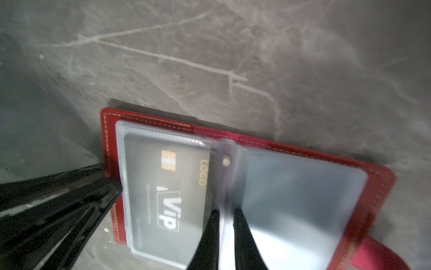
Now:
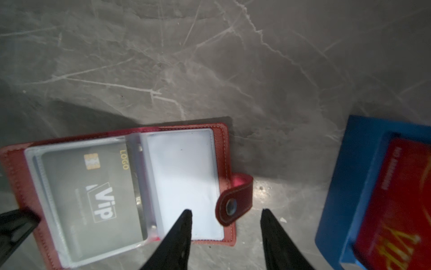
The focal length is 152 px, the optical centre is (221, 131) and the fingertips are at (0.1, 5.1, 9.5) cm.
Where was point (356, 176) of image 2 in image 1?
out of view
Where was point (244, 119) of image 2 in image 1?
[387, 138]
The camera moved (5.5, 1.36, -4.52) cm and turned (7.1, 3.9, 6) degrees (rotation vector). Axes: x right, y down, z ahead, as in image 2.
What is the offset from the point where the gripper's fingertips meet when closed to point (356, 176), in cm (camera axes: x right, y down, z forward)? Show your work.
Match in image 1: out of view, so can't triangulate
Estimated depth ≈ 10.5 cm
Right of the camera ≈ 9.3 cm
Down from the camera ≈ 2.9 cm
From the fingertips = (right, down, depth) − fingertips = (9.3, 2.9, 10.5) − (0.1, 5.1, 9.5) = (9.2, -2.2, 1.0) cm
Between the fingers? no
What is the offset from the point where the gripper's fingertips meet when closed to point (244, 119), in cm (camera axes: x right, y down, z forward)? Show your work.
Match in image 1: (387, 138)
Lens distortion: small
Without the rotation = (387, 138) rotated by (-7.1, -3.9, -6) degrees = (368, 140)
Disparity in x = 368 − 244 = 124 px
Pixels from centre = 368 − 221 = 147 px
Depth = (focal length × move right − pixels from centre × move ahead) / disparity = (152 × 5.5 − 147 × (-4.52)) / 124 = (836 − (-664.44)) / 124 = 1500.44 / 124 = 12.1 cm
Right of the camera = (x − centre x) × depth / focal length = (244 − 221) × 12.1 / 152 = 1.8 cm
Down from the camera = (y − centre y) × depth / focal length = (119 − 131) × 12.1 / 152 = -1.0 cm
From the fingertips = (right, down, depth) − fingertips = (1.8, -1.0, 12.1) − (0.1, 5.1, 9.5) = (1.7, -6.1, 2.6) cm
Between the fingers? no
